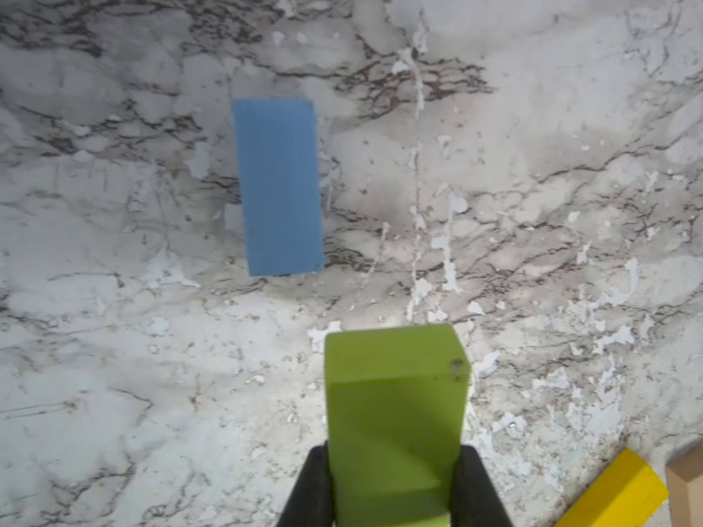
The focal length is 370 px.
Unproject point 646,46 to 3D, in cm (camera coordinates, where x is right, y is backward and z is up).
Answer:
(14.2, -16.2, 9.8)

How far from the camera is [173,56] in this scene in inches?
5.51

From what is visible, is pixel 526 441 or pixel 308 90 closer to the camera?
pixel 308 90

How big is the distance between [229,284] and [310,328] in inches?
1.49

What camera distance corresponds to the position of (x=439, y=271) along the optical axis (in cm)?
16.9

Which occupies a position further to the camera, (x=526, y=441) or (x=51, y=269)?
(x=526, y=441)

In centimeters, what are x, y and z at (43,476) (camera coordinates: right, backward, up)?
(-12.3, -16.3, -8.0)

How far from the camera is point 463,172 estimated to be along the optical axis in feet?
0.532

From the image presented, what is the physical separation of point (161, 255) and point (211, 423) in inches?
2.79

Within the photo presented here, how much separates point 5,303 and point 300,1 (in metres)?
0.152

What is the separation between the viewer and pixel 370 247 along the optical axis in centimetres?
16.3

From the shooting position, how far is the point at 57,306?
151 mm

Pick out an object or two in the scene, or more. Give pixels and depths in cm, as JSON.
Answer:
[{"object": "green block", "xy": [394, 419], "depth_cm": 7.6}, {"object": "light blue block", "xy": [276, 187], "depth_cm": 13.8}]

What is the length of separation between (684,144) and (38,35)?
283mm

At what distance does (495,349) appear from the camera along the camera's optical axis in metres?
0.182

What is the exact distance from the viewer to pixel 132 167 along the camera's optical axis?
145mm

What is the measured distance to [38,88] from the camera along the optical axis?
13.7 centimetres

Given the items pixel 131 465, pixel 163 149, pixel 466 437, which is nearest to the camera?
pixel 163 149
